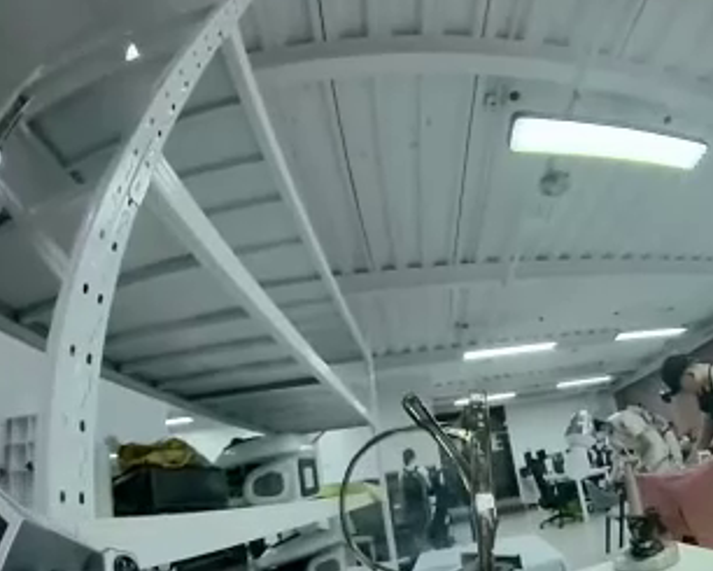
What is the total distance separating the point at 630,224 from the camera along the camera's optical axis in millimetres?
2529

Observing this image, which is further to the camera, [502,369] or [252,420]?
[502,369]

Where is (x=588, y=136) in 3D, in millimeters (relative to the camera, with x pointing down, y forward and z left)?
(-829, 1523, -1071)

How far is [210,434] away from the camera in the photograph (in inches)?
197.94

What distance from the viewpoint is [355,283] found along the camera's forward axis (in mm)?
3195

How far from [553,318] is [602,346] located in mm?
999

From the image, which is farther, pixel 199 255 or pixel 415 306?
pixel 415 306

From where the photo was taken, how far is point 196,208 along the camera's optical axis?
57.6 cm

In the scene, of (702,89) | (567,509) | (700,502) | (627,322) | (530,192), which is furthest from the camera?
(627,322)

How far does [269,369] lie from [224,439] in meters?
4.54

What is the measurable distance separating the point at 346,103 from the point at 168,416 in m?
4.82

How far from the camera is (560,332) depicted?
13.797ft

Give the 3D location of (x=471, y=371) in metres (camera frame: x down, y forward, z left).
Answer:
(1.130, 4.454, -1.505)

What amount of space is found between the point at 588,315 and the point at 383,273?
9.362 feet

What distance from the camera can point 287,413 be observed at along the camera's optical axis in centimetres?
157.5

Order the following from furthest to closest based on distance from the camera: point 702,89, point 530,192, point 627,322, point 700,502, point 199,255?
point 627,322, point 530,192, point 702,89, point 700,502, point 199,255

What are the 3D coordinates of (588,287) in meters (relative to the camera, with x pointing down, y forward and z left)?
(-0.096, 3.366, -2.506)

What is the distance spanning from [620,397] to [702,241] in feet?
9.21

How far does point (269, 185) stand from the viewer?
107.3cm

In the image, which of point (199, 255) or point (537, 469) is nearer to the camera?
point (199, 255)

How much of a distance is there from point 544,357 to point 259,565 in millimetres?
4217

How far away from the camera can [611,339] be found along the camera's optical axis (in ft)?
12.97

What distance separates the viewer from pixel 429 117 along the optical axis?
2.00 m
